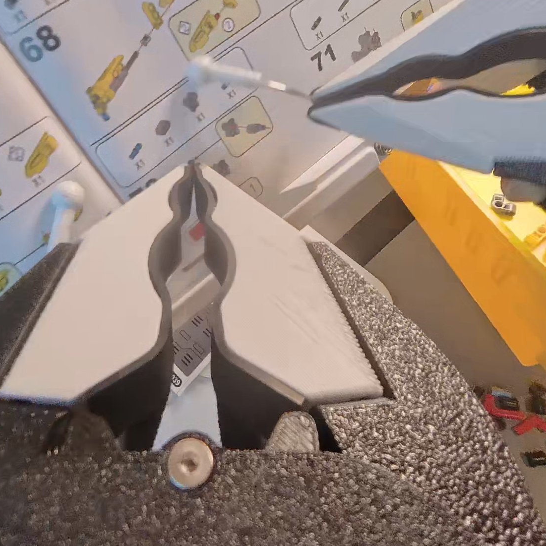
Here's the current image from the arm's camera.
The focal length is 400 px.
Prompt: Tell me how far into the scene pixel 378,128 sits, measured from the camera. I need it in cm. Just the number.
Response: 14.4

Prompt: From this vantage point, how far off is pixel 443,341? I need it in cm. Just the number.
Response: 30.9

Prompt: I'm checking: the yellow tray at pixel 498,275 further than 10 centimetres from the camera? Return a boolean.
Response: true

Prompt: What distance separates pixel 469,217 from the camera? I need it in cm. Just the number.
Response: 26.0

